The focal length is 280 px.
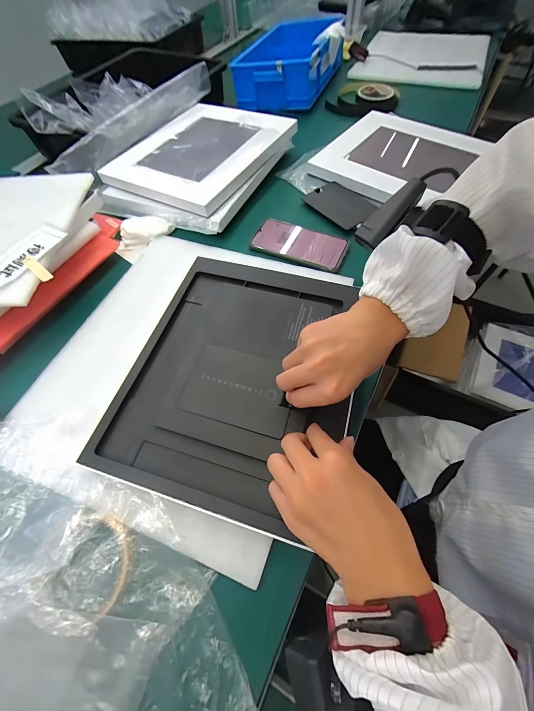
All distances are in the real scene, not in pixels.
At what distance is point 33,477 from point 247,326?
0.271m

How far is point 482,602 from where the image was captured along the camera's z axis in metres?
0.270

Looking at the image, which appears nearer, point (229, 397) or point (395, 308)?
point (395, 308)

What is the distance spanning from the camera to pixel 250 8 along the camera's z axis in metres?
0.957

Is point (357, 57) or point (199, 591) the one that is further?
point (357, 57)

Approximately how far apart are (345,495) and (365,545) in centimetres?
3.1

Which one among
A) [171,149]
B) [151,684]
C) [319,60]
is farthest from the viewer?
[319,60]

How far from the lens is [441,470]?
1.356 ft

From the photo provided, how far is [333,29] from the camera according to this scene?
2.024 feet

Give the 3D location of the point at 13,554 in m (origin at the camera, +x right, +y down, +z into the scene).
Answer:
(-0.217, 0.170, 0.240)

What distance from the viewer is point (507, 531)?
0.250m

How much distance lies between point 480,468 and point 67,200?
0.606 m

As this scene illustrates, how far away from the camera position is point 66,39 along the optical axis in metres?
0.838

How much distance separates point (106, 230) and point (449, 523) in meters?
0.640

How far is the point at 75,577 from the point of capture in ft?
0.806

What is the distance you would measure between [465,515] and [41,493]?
434 millimetres

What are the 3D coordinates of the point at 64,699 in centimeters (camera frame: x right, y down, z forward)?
(-15.5, 26.4, 21.4)

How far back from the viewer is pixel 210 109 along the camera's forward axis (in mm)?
578

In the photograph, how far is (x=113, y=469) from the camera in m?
0.273

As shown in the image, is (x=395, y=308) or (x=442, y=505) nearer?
(x=395, y=308)

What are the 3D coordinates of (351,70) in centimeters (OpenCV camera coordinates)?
(21.7, -73.5, 72.1)

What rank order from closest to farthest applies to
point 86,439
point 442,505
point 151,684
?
point 151,684, point 86,439, point 442,505

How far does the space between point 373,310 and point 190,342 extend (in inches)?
8.34
